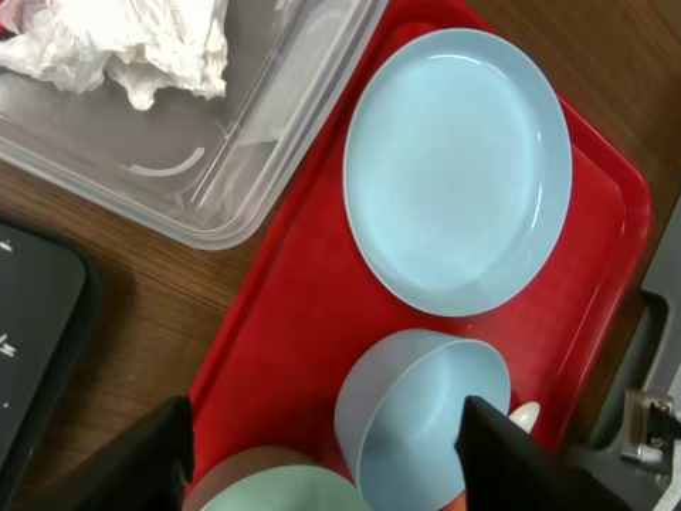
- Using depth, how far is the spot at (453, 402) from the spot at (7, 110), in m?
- 0.308 m.
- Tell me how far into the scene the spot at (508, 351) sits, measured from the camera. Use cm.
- 36.4 cm.
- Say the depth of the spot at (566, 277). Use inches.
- 15.0 in.
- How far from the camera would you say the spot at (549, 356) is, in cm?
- 38.4 cm.
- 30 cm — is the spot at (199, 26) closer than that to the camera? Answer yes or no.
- Yes.
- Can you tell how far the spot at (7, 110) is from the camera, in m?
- 0.209 m.
